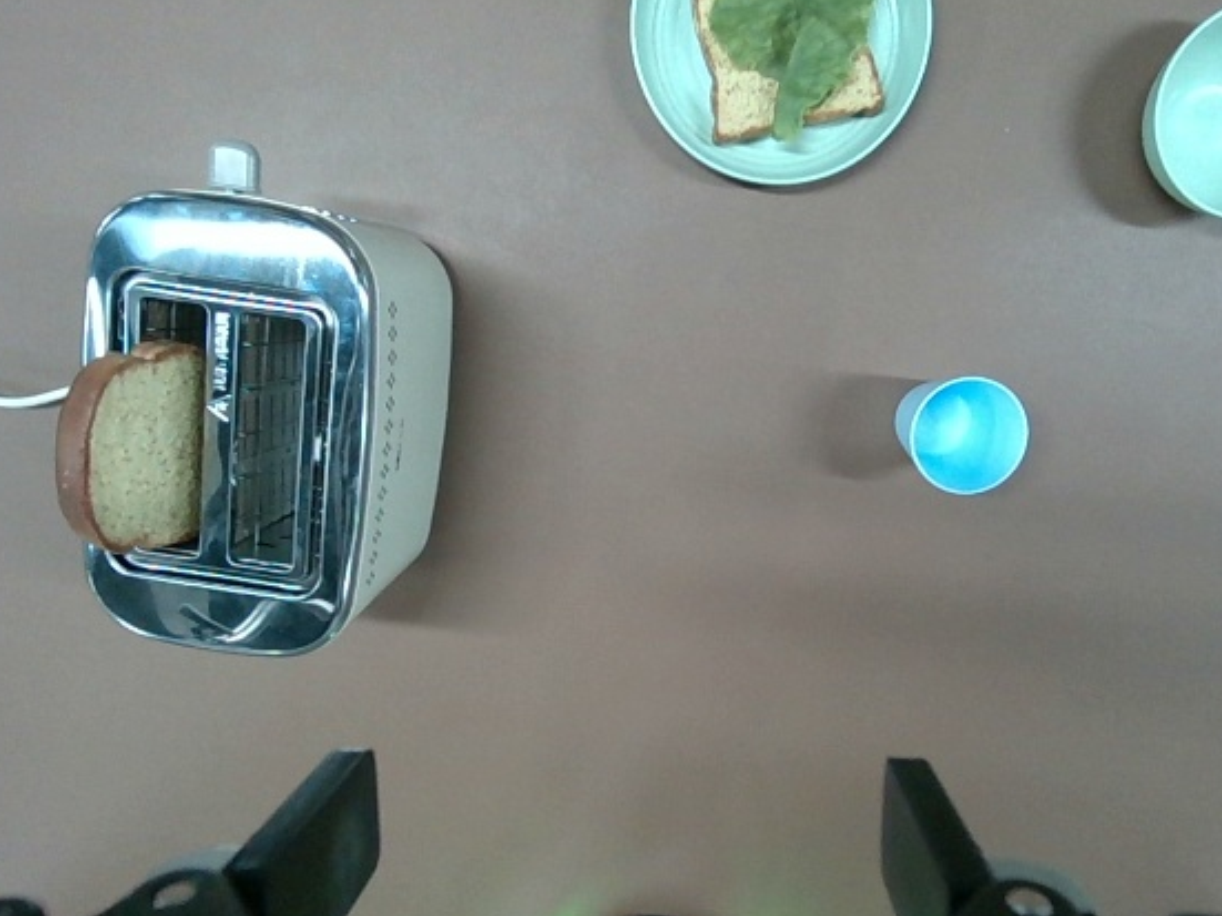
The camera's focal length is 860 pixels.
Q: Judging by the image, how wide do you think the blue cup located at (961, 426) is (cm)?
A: 8.4 cm
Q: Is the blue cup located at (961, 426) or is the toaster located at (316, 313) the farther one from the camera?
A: It's the blue cup.
